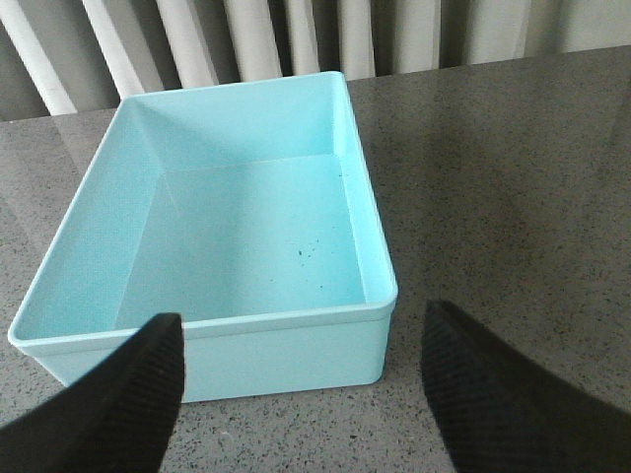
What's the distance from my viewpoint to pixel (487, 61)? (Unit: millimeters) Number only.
713
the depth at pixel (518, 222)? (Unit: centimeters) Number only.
46.4
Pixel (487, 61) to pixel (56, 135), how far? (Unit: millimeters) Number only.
622
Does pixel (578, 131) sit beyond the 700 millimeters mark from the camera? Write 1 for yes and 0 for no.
0
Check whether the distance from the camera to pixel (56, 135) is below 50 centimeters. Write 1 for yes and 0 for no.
0
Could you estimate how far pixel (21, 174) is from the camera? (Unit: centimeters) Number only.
61.2
